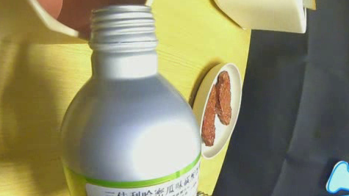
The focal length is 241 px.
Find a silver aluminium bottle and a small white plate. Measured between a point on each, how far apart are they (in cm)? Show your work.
Silver aluminium bottle: at (131, 138), depth ≈ 8.1 cm
Small white plate: at (217, 108), depth ≈ 45.1 cm
Gap across the image ≈ 15.6 cm
Depth gap = 45.1 - 8.1 = 37.0 cm
Distance = sqrt(gap across the image^2 + depth gap^2) = sqrt(15.6^2 + 37.0^2) = 40.2 cm
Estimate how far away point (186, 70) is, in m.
0.382
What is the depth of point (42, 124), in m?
0.227
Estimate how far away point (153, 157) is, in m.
0.082
